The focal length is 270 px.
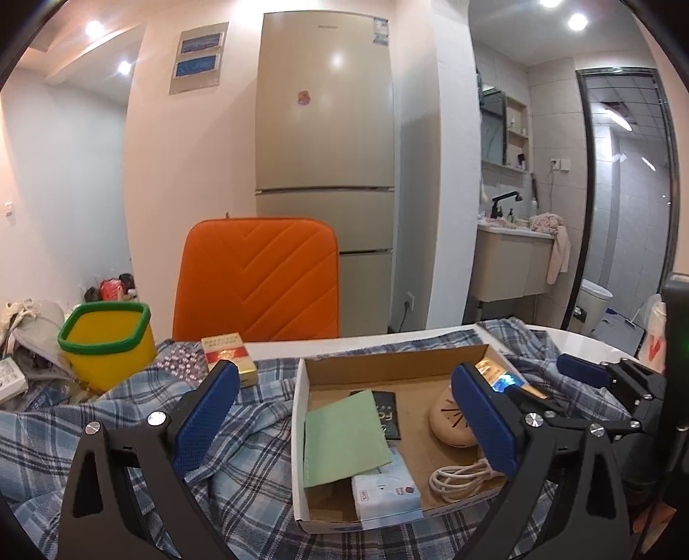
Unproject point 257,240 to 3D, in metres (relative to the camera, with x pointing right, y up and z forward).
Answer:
(-0.150, 0.083, 0.443)

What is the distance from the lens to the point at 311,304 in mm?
418

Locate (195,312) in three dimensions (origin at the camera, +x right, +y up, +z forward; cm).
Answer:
(-30.1, -5.0, 47.7)

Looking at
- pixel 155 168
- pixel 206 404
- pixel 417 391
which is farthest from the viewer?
pixel 155 168

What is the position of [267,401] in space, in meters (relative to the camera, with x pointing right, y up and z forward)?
(-0.085, -0.127, 0.268)

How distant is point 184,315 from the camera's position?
48.3cm

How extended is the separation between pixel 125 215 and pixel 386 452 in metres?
1.75

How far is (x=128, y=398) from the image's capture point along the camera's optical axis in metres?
0.19

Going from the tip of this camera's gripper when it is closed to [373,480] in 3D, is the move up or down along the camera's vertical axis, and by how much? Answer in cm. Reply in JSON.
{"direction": "down", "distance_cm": 9.6}

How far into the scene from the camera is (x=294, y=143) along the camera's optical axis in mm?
818

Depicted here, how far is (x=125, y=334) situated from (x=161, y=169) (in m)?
1.34

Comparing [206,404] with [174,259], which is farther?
[174,259]

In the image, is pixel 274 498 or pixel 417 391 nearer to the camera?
pixel 274 498

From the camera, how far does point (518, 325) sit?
0.39 meters

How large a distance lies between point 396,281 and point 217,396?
5.201 ft

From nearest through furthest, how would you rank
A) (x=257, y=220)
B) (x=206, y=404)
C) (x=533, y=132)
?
(x=206, y=404) → (x=257, y=220) → (x=533, y=132)

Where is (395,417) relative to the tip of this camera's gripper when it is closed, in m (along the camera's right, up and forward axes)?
(0.049, -0.088, 0.095)

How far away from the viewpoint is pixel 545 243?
4.198 feet

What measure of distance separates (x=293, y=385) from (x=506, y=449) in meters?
0.27

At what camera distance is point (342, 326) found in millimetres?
1106

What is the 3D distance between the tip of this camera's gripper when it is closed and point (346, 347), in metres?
0.26

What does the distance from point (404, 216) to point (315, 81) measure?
906mm

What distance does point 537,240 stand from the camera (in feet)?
4.12

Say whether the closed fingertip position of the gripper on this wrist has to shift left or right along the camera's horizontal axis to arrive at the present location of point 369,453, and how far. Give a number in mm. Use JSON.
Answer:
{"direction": "right", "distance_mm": 19}

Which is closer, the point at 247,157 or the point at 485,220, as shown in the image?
the point at 247,157

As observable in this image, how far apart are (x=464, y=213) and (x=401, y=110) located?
2.429 feet

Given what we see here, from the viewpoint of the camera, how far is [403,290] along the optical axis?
1537mm
